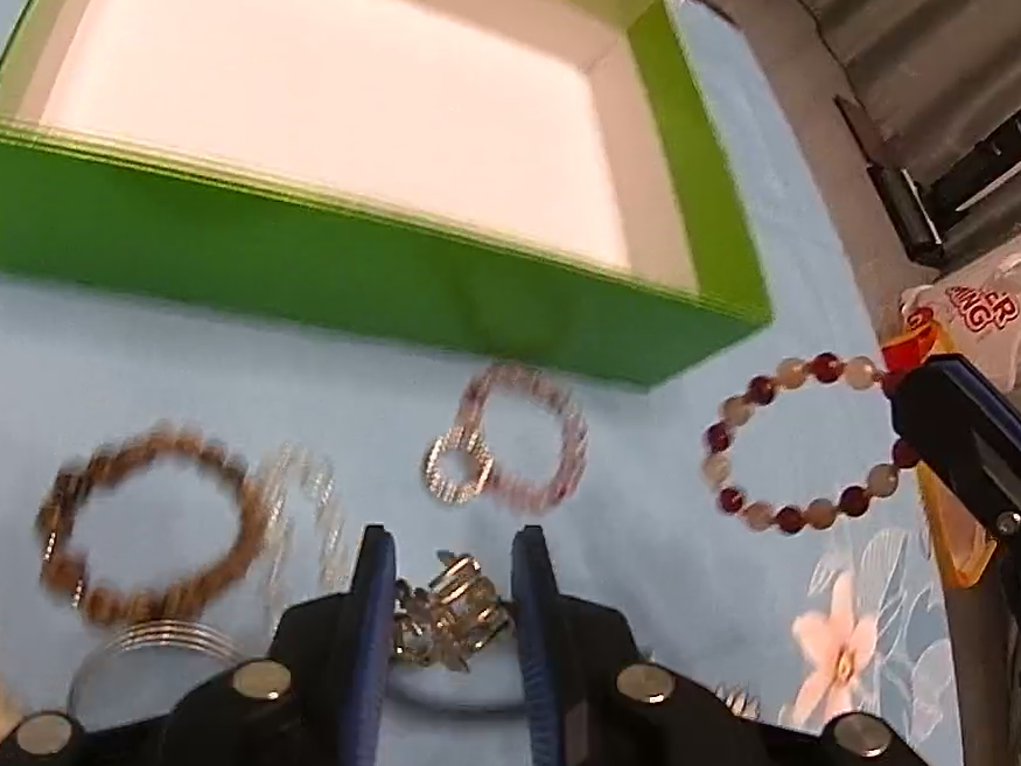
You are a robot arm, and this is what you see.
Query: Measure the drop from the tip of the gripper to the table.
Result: 95 millimeters
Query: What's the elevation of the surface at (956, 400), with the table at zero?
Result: 162 millimeters
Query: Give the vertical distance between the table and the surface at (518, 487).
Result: 0 millimeters
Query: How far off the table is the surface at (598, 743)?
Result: 147 millimeters
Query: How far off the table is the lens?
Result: 211 millimeters
